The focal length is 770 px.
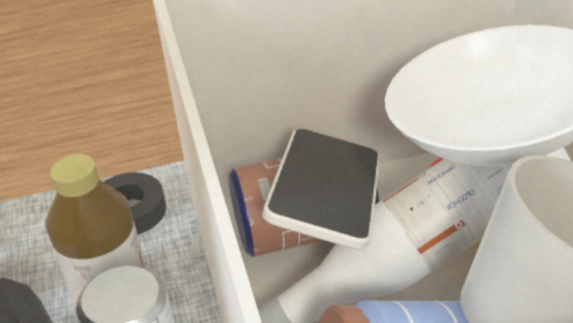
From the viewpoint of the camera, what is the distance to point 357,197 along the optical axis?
0.53 m

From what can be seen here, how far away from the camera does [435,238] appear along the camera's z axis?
0.51 m

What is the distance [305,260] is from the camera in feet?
2.06

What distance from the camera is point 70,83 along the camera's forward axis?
2072 millimetres

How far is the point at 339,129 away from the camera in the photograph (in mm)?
681

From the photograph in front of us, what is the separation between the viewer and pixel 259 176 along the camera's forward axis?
0.60 metres

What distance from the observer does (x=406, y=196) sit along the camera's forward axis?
1.707ft

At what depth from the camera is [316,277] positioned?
0.53m

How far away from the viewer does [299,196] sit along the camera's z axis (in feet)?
1.67
